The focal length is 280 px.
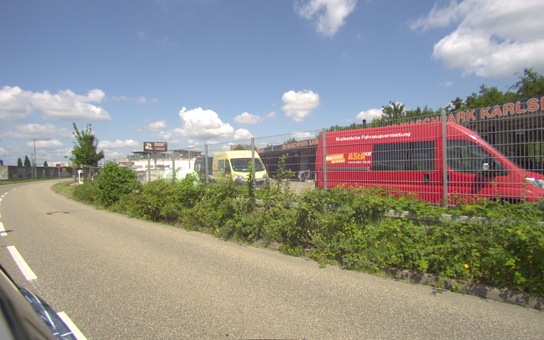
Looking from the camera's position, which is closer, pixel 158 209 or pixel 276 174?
pixel 276 174

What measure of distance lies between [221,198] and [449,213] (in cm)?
497

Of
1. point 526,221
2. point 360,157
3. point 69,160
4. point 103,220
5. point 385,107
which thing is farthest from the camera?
point 385,107

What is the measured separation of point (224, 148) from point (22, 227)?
21.0ft

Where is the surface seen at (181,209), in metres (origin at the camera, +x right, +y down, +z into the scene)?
(-2.45, 1.11, 7.99)

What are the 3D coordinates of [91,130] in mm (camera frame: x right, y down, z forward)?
(-17014, -3598, 27296)

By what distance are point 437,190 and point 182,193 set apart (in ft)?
20.9

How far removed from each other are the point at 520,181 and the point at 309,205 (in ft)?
12.8

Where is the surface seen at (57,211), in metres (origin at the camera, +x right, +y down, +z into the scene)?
(-9.08, 1.78, 12.21)

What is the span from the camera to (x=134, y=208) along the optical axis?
9923mm

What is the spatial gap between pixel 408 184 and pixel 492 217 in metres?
2.94

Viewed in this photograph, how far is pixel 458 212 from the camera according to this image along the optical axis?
4.01m

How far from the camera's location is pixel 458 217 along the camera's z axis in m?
3.95

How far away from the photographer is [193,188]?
759 centimetres

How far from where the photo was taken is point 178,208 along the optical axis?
837cm

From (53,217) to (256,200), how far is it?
810 centimetres

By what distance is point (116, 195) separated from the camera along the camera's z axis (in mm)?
11515

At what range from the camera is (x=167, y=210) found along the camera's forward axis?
27.1 feet

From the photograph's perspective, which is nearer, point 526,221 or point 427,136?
point 526,221

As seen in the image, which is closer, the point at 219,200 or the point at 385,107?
the point at 219,200

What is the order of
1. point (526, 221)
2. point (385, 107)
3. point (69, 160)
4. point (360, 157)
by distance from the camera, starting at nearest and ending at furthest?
point (526, 221) → point (360, 157) → point (69, 160) → point (385, 107)

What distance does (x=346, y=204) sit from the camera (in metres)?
5.42

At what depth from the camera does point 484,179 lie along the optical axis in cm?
558
